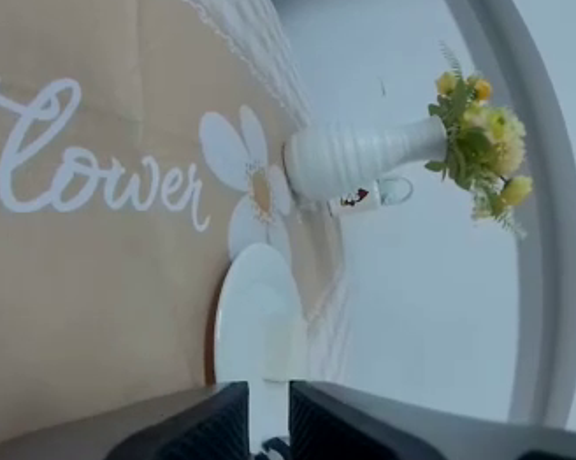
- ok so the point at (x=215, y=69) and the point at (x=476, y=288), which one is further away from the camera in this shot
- The point at (x=476, y=288).
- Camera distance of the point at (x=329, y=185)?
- 13.2 in.
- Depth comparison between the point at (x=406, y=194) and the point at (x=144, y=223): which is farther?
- The point at (x=406, y=194).
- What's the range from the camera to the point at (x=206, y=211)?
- 6.3 in.
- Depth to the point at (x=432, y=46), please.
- 31.0 in.
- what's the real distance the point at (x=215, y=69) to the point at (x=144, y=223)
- 6.5 in.
